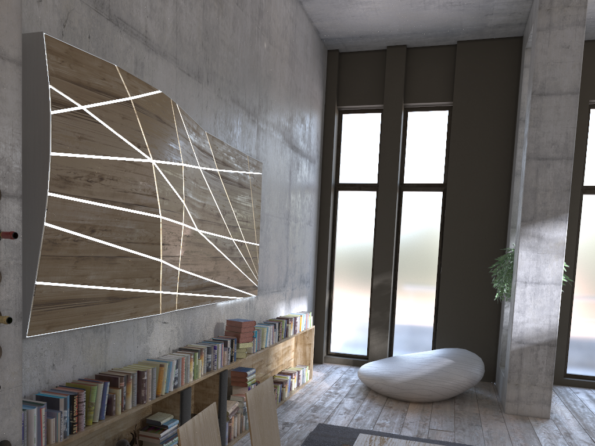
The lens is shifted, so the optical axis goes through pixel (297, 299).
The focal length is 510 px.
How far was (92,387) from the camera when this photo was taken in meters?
2.89

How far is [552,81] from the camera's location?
5822 millimetres

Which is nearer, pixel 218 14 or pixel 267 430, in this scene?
pixel 267 430

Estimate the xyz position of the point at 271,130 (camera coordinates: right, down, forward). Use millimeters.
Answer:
(-313, -2001, 6036)

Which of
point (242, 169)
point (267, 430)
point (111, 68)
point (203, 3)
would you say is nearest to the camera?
point (267, 430)

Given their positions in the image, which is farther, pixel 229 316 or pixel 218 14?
pixel 229 316

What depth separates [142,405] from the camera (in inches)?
130

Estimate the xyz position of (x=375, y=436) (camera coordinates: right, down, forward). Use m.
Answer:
(0.41, 0.72, 2.68)

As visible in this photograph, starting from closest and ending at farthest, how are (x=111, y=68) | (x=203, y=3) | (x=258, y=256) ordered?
(x=111, y=68) < (x=203, y=3) < (x=258, y=256)

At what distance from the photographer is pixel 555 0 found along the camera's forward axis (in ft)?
18.9

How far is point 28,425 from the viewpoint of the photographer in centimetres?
245

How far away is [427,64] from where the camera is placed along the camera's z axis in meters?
7.90

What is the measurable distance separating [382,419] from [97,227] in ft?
13.1

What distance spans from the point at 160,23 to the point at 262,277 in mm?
3021

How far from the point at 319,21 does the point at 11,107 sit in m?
6.13

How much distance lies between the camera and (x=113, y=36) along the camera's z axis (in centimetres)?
324

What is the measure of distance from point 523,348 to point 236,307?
136 inches

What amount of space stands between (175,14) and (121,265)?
2105 mm

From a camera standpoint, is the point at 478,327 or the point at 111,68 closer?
the point at 111,68

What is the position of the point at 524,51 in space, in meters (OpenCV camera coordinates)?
(3.11, -3.39, 6.98)

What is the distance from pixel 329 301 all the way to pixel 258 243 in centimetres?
321

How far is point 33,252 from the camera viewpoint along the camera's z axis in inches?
102

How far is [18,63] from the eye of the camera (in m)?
2.19
